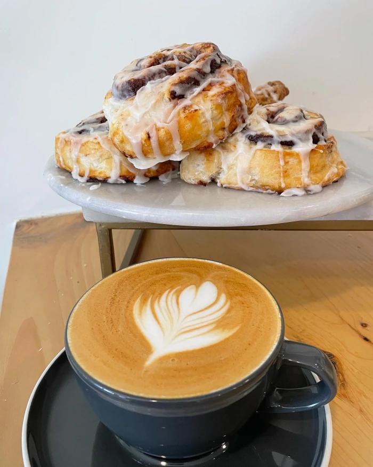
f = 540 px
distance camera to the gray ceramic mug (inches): 9.1
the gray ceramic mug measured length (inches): 4.1
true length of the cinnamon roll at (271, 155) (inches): 4.2
